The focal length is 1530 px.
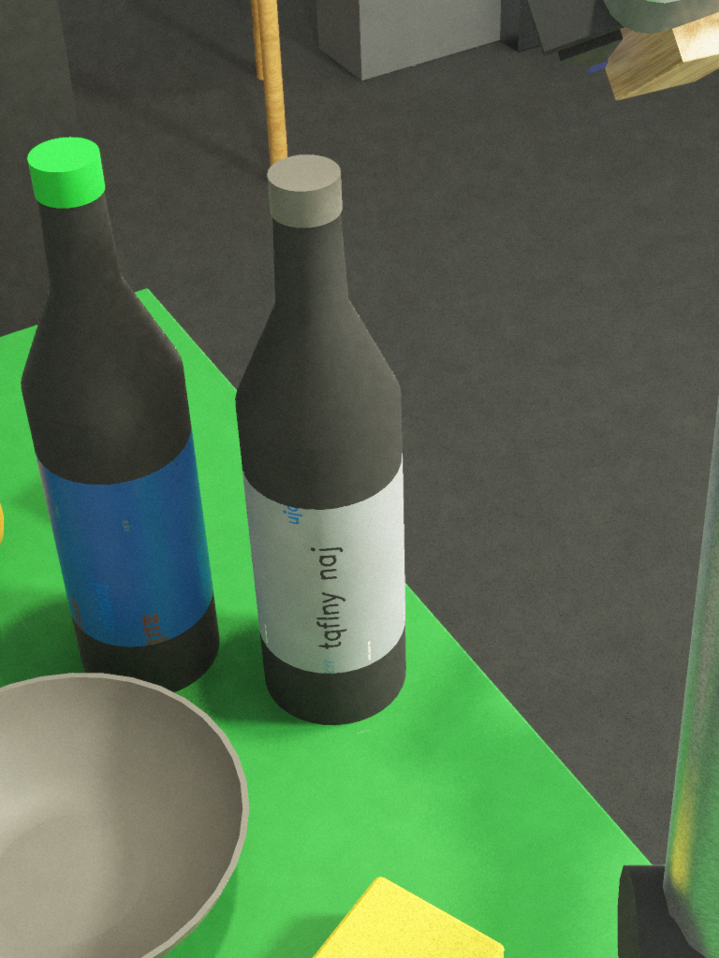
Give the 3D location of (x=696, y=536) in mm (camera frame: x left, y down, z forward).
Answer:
(-391, 67, 1776)

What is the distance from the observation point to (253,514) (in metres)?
0.722

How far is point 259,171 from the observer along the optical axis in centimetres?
245.4

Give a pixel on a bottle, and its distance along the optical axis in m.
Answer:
[114, 444], 0.698 m

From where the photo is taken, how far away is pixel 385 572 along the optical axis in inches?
29.06

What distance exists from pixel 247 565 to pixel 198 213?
1557mm

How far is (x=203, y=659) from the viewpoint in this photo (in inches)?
32.13

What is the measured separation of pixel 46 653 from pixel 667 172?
1799 millimetres

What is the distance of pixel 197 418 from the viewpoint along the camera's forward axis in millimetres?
991

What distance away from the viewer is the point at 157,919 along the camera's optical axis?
27.52 inches

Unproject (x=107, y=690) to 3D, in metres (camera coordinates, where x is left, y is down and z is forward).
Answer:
(0.125, 0.105, 0.759)

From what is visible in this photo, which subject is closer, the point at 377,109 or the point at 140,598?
the point at 140,598

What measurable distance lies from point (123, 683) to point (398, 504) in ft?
0.540

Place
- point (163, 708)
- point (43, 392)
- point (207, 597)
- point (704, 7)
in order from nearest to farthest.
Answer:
point (704, 7) < point (43, 392) < point (163, 708) < point (207, 597)

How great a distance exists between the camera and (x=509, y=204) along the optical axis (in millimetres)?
2352

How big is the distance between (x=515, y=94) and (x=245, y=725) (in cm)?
202.4

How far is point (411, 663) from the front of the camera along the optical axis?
82.3cm

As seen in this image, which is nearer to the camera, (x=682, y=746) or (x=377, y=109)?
(x=682, y=746)
